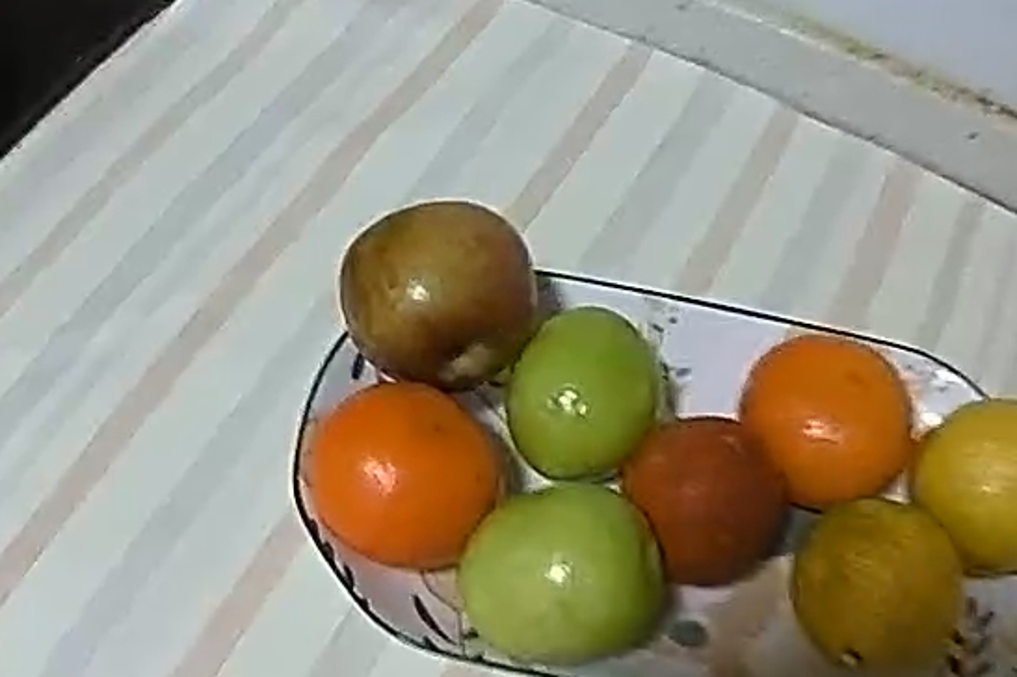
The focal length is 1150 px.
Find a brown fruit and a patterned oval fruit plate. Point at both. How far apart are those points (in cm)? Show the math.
Brown fruit: pixel (709, 497), depth: about 35.8 cm
Patterned oval fruit plate: pixel (731, 650), depth: about 38.1 cm
Offset across the image: about 5.4 cm
Depth offset = 38.1 - 35.8 = 2.3 cm
Straight-line distance = sqrt(offset across the image^2 + depth offset^2) = sqrt(5.4^2 + 2.3^2) = 5.9 cm
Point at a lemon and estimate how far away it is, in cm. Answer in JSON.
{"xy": [999, 480], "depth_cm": 35.8}
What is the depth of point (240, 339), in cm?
44.3
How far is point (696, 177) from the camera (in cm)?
50.6
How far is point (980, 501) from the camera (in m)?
0.359
